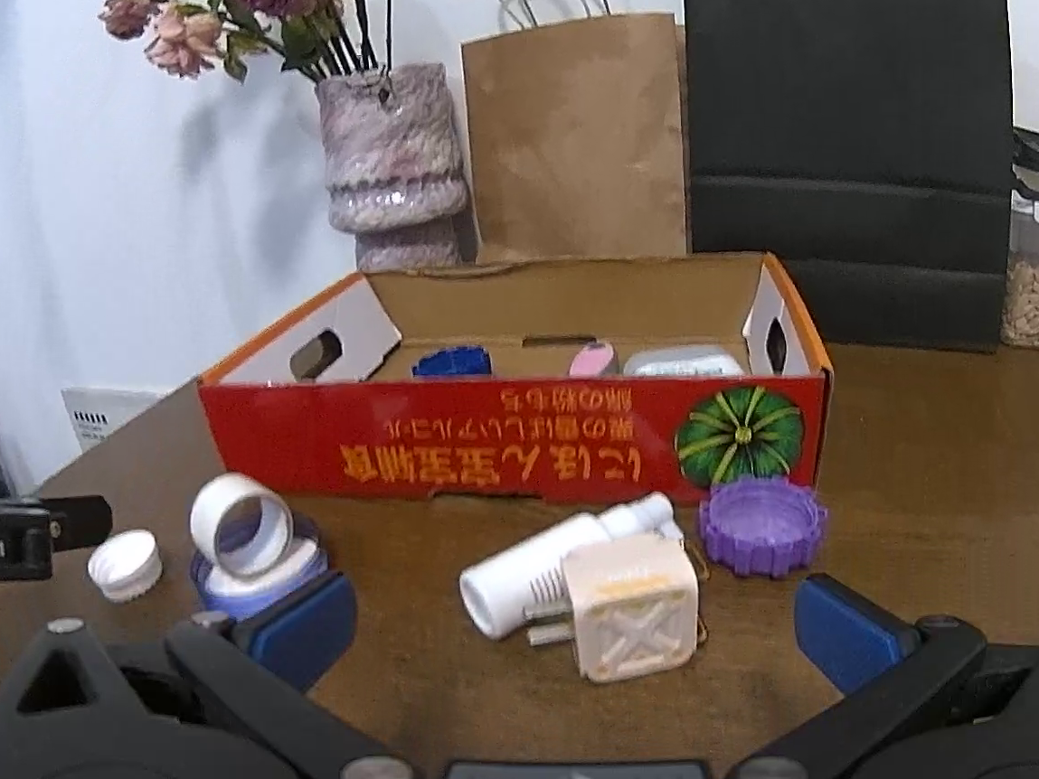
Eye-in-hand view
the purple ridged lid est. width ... 5.4 cm
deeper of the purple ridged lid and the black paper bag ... the black paper bag
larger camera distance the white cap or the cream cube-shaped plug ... the white cap
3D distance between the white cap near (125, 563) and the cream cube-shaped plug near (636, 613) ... 25.6 cm
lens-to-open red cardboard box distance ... 32.1 cm
